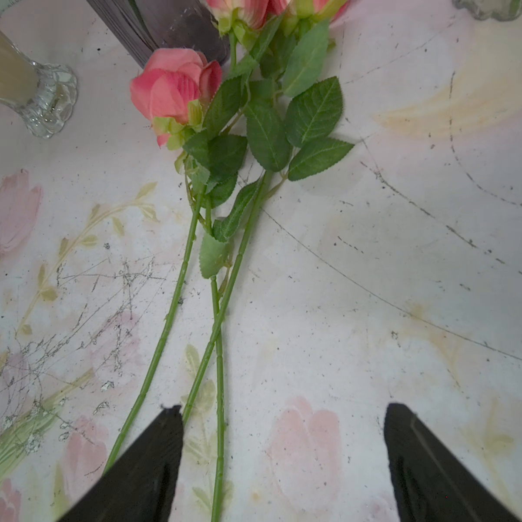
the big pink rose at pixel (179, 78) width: 4.6 centimeters
